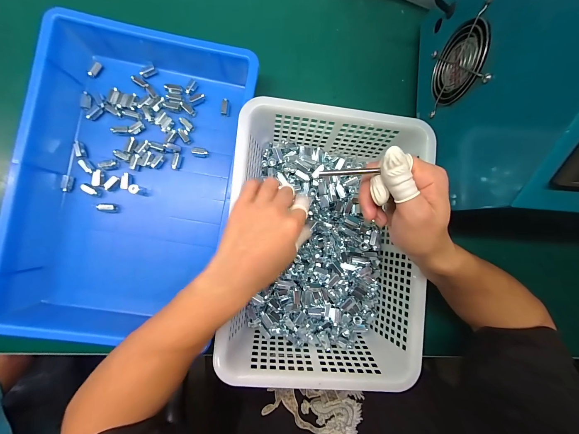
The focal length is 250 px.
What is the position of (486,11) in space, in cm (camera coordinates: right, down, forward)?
(20.4, -21.3, 25.4)

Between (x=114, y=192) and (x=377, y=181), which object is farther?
(x=114, y=192)

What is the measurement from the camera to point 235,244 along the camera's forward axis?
0.765 ft

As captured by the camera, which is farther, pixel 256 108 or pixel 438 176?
pixel 256 108

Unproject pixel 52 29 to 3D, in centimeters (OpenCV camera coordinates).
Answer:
(-27.0, -21.4, 27.9)

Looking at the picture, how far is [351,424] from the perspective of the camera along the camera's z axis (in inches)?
10.05

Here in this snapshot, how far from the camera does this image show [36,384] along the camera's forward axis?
448mm

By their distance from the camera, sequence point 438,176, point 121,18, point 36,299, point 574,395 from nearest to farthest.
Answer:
point 438,176, point 574,395, point 36,299, point 121,18

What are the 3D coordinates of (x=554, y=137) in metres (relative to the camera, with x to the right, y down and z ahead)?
(0.202, -0.061, 0.186)

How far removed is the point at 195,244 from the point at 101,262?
12.7 cm

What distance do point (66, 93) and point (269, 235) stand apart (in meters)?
0.326

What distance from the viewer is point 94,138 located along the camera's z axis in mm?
330

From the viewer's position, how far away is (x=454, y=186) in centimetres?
30.9

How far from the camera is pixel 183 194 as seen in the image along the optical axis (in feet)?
1.143

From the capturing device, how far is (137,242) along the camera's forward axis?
1.101ft

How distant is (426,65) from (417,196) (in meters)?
0.269

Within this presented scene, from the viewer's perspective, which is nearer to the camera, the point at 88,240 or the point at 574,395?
the point at 574,395

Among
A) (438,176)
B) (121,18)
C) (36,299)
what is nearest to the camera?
(438,176)

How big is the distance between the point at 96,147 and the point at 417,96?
18.16 inches

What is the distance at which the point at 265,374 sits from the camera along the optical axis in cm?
27.0

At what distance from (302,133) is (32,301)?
39.9 cm

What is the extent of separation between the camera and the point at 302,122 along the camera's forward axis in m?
0.300

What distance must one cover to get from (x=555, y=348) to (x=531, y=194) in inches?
7.91
